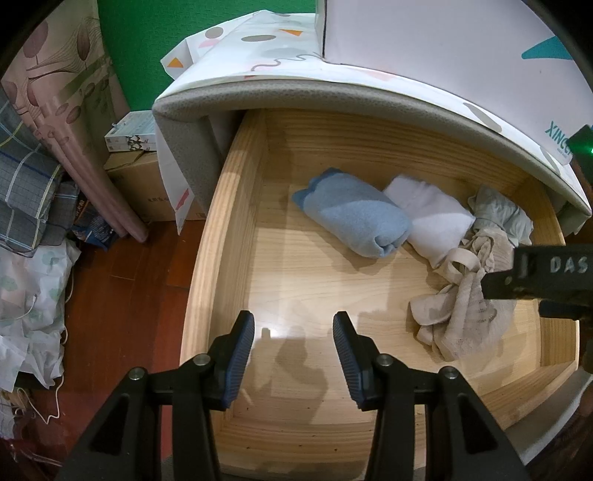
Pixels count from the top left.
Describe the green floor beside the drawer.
The floor beside the drawer is reddish-brown, not green.
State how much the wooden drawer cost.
Can't tell from the photo.
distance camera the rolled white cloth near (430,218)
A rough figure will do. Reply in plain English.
About 17 cm.
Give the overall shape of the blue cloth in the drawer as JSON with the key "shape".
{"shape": "cylindrical roll"}
